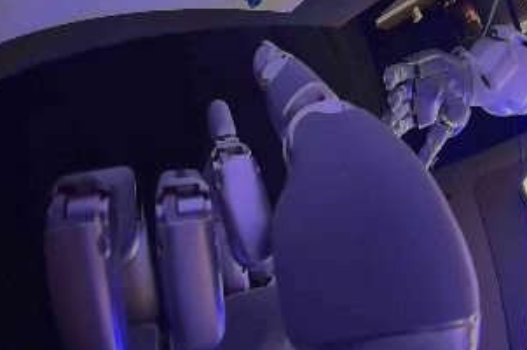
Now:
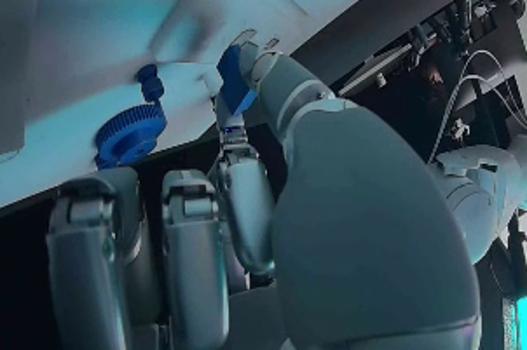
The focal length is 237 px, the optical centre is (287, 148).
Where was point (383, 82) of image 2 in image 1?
[418, 17]
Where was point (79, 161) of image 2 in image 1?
out of view
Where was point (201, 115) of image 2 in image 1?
out of view
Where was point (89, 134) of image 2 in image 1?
out of view
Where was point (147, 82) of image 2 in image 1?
out of view
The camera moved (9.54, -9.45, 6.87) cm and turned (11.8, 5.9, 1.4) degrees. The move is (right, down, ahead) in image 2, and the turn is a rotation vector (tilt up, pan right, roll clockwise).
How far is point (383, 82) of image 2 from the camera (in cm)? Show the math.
Same point in image 1: (418, 17)
Lens distortion: too large to triangulate
Depth by eye ≈ 202.0 cm
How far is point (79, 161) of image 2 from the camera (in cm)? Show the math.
Same point in image 1: out of view, so can't triangulate
Depth by eye ≈ 15.7 cm
